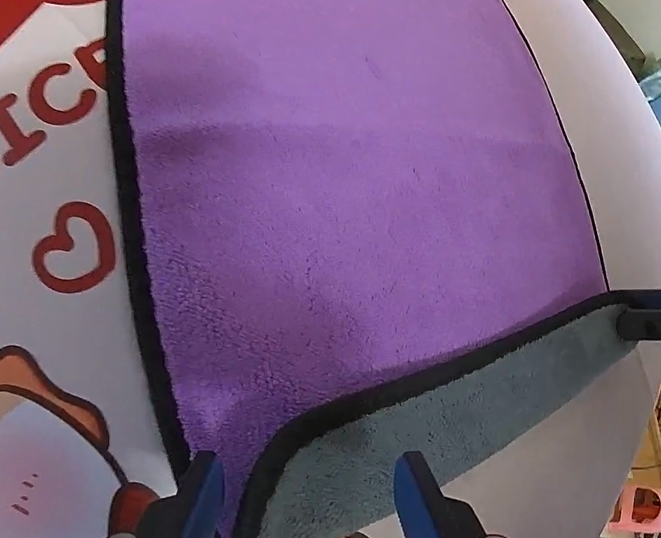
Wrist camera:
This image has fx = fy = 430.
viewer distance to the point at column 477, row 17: 26 centimeters
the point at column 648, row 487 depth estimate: 133 centimeters
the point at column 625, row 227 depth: 31 centimeters
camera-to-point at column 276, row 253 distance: 15 centimeters
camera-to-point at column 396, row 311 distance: 17 centimeters
